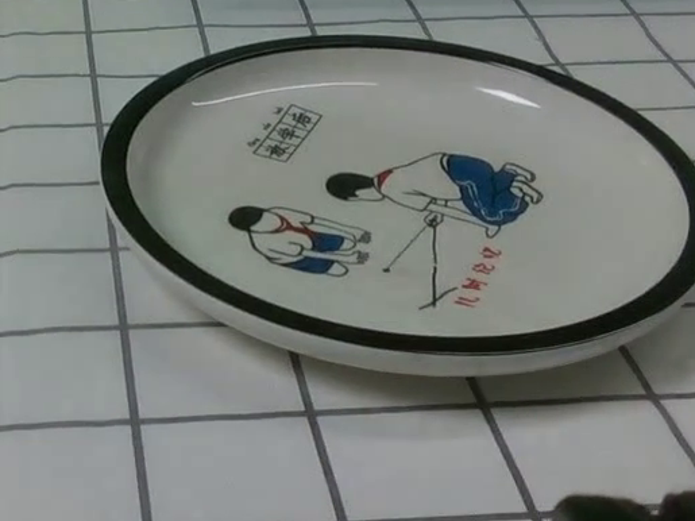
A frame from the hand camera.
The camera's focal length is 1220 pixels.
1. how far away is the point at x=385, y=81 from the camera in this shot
45.9 cm
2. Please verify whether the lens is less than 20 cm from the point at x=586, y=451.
nope
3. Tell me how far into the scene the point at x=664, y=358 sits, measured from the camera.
36.2 cm
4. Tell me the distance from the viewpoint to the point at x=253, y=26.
51.3 cm
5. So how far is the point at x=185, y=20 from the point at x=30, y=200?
14.9 cm
